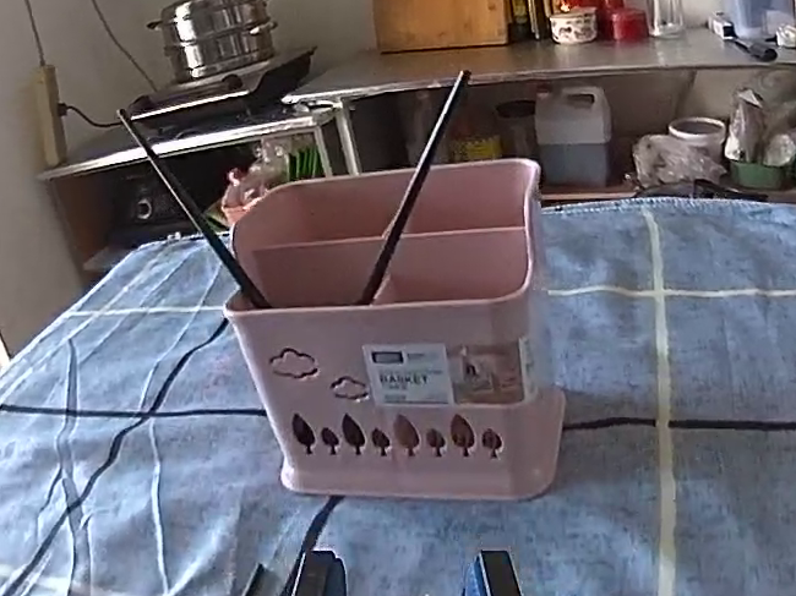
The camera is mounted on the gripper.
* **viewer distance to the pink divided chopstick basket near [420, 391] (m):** 0.35
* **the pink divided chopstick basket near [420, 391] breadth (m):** 0.14
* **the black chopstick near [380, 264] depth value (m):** 0.33
